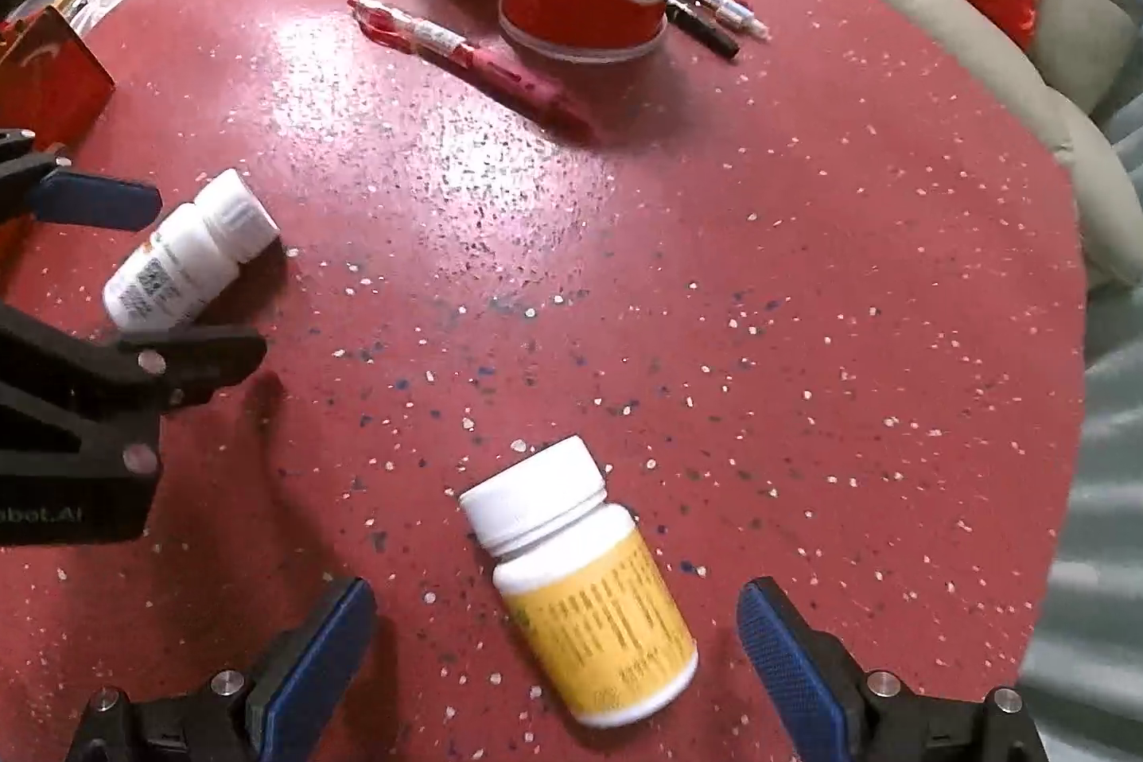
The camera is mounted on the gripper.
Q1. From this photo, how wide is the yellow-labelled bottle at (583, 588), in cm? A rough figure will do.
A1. 4 centimetres.

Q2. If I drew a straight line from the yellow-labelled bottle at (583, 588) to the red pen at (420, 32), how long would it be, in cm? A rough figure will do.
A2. 21 centimetres.

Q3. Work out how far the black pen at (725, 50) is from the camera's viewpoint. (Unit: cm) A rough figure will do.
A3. 16 centimetres.

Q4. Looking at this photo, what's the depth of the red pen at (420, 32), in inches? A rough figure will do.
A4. 6 inches.

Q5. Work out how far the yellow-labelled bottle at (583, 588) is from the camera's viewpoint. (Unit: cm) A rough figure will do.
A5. 10 centimetres.

